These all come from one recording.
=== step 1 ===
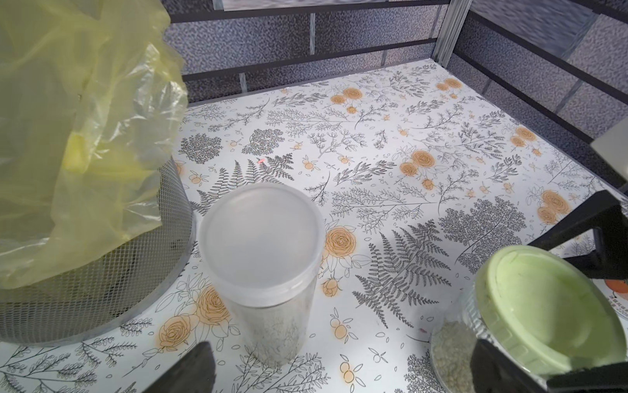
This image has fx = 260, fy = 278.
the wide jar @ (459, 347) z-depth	7.4 inches
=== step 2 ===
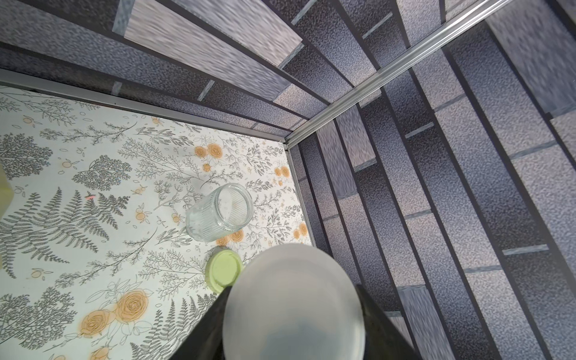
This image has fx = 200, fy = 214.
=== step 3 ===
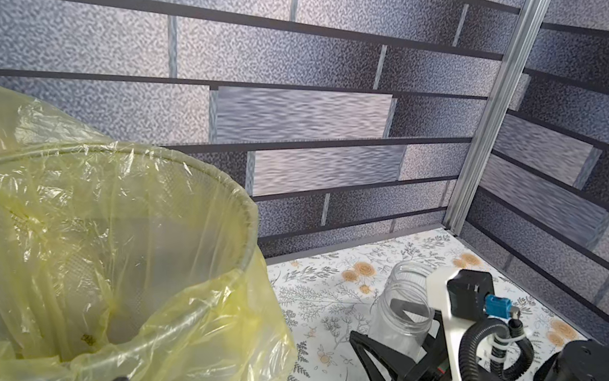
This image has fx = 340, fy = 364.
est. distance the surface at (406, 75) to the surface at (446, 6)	5.1 inches
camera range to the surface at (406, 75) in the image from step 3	26.0 inches
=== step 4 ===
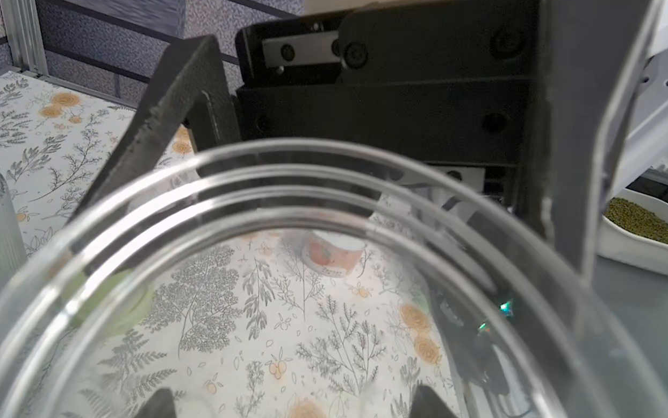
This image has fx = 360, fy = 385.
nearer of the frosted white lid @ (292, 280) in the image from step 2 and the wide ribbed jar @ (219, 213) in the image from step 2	the frosted white lid
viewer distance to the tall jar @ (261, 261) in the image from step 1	4.3 inches
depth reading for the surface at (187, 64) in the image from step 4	4.0 inches
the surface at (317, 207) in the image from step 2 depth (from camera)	30.7 inches
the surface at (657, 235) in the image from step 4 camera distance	29.5 inches
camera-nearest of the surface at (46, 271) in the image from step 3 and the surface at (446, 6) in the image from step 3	the surface at (46, 271) in the image from step 3
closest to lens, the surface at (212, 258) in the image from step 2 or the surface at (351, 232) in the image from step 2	the surface at (212, 258) in the image from step 2
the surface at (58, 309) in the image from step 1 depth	8.7 inches
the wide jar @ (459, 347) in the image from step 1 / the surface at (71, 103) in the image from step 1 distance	10.2 inches
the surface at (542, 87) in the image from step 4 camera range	3.4 inches
